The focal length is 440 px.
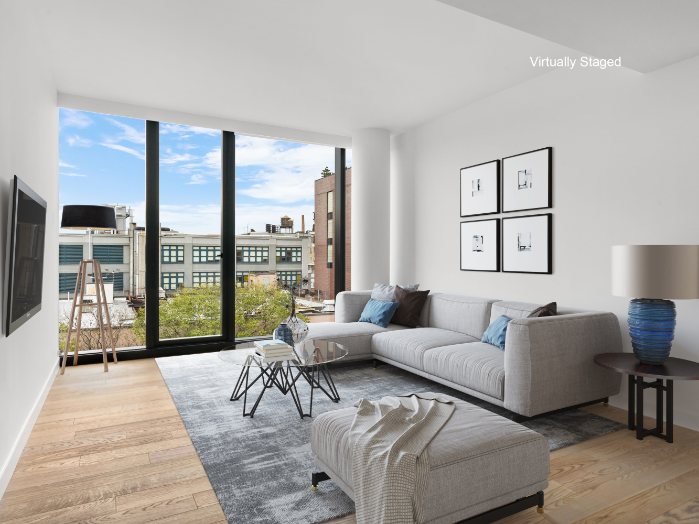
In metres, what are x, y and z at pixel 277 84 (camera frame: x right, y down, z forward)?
(-0.70, -1.73, 4.31)

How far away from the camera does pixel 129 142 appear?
5048 millimetres

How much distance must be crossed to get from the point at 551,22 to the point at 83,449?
12.3 feet

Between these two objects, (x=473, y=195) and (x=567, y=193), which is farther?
(x=473, y=195)

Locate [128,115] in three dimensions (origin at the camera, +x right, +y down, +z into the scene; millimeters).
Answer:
(-2441, -1617, 4885)

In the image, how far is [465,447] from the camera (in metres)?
1.80

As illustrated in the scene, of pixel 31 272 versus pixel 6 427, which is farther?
pixel 31 272

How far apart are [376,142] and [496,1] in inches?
133

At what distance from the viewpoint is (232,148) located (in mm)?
5502

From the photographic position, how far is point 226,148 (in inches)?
215

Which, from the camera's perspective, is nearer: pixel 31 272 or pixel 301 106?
pixel 31 272

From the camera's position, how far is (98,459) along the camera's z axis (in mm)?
2545

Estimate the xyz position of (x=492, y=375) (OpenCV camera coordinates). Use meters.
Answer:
(0.98, 0.79, 3.06)

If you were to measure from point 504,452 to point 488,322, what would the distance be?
7.75ft

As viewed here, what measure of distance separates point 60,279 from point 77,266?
0.75 feet

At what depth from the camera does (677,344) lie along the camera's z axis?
10.2 ft

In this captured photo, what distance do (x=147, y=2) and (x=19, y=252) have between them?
1.83 meters

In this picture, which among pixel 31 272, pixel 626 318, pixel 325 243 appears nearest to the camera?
pixel 31 272

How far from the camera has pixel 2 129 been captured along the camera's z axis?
7.68 feet

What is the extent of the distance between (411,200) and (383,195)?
0.36 metres

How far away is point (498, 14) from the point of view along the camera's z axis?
2.47 m

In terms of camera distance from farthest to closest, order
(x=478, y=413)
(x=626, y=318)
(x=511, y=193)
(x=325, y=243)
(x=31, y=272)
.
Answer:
(x=325, y=243), (x=511, y=193), (x=626, y=318), (x=31, y=272), (x=478, y=413)

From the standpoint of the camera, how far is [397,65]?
3.89 m
